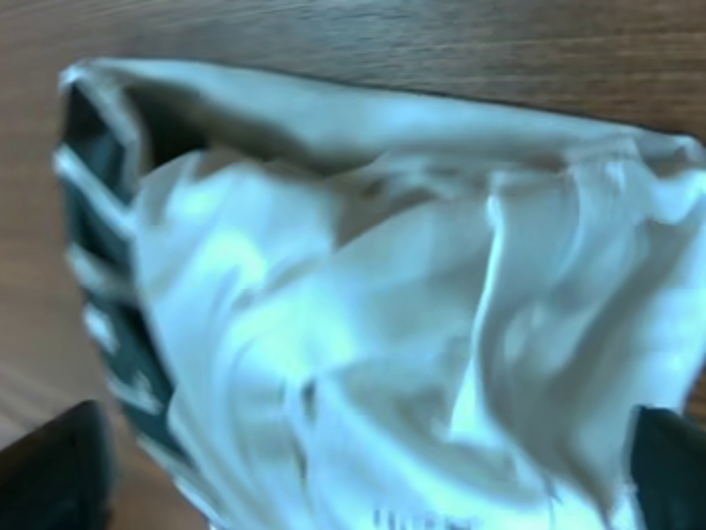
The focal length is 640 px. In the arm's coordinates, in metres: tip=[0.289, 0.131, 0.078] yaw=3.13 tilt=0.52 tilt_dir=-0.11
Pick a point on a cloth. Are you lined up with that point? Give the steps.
Cloth: at (404, 277)
Spot straight below the gripper: (475, 321)
Gap right in the image ≈ -0.014 m
Gap up in the image ≈ 0.008 m
Image right, in the arm's axes = (cos(yaw), sin(yaw)) = (cos(3.13), sin(3.13)) = (-1.000, 0.012)
Image up, in the arm's axes = (-sin(yaw), cos(yaw)) = (-0.012, -1.000)
Move = gap right × image right + gap up × image up = -0.014 × (-1.000, 0.012) + 0.008 × (-0.012, -1.000) = (0.014, -0.008) m
New position = tip + move = (0.289, 0.131) + (0.014, -0.008) = (0.303, 0.123) m
Distance to move = √(0.014² + (-0.008)²) = 0.016 m
Lined up (within 0.02 m)? 0.016 < 0.02, so yes
